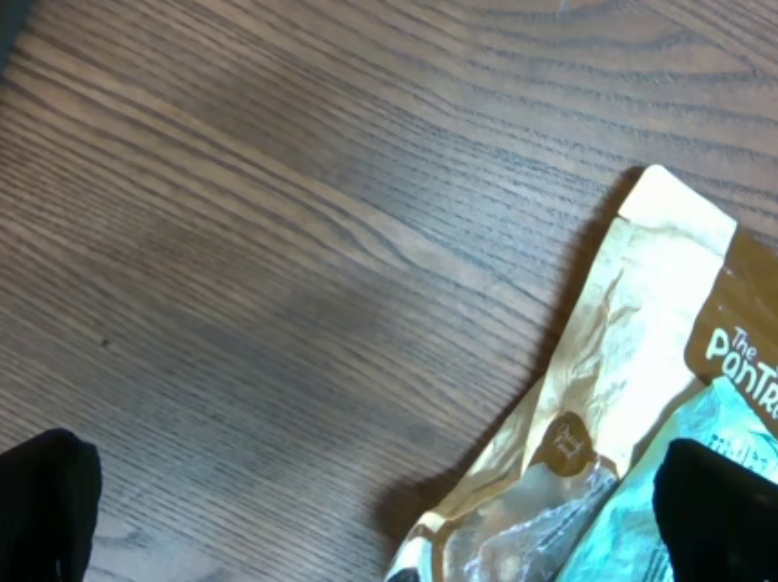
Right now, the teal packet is 17.1 centimeters from the gripper tips.
